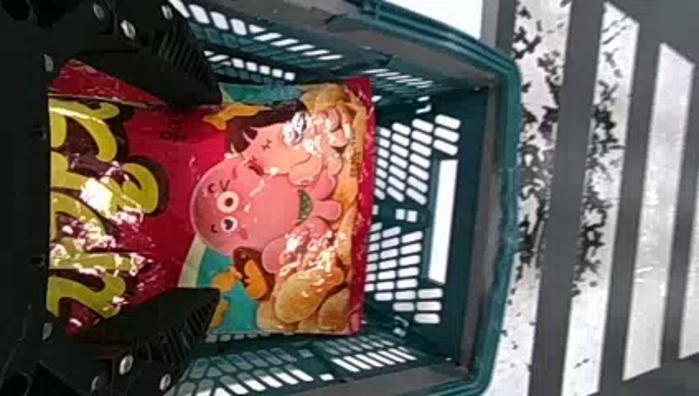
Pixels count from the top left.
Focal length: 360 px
nearer the camera? the surface at column 530, row 94 or the surface at column 633, row 18
=> the surface at column 530, row 94
Depth estimate for the surface at column 628, row 71, please.
=> approximately 214 cm
What is the distance between the camera and the surface at column 574, row 155?
=> approximately 190 cm
